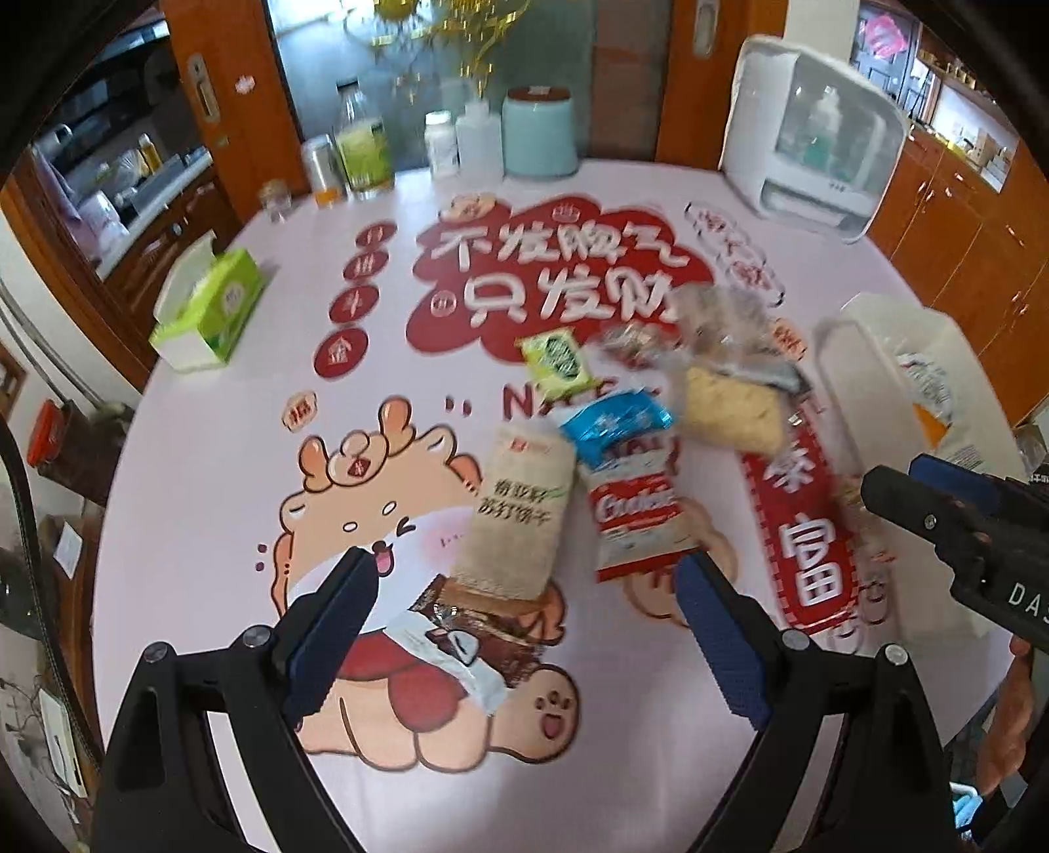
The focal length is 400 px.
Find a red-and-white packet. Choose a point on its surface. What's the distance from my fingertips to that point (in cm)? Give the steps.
Where the fingertips would meet: pixel (521, 550), depth ~ 13.1 cm
Red-and-white packet: pixel (635, 508), depth ~ 24.5 cm
Forward = object depth - fingertip depth = 24.5 - 13.1 = 11.4 cm
Right of the fingertips ~ 7.2 cm
Down from the fingertips ~ 0.5 cm
Distance = sqrt(forward**2 + right**2 + down**2) = sqrt(11.4**2 + 7.2**2 + 0.5**2) = 13.5 cm
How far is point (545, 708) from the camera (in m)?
0.202
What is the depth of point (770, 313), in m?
0.351
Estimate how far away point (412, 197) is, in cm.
47.4
